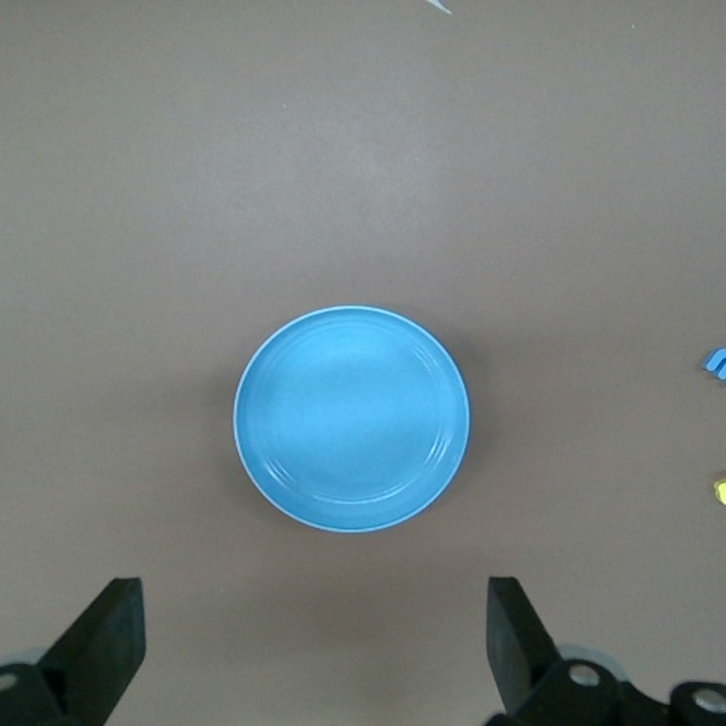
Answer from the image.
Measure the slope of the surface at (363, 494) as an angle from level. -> About 16 degrees.
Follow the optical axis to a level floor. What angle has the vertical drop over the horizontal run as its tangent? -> About 80 degrees.
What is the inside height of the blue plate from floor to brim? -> About 17 mm.
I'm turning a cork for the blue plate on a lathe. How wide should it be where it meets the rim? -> About 186 mm.
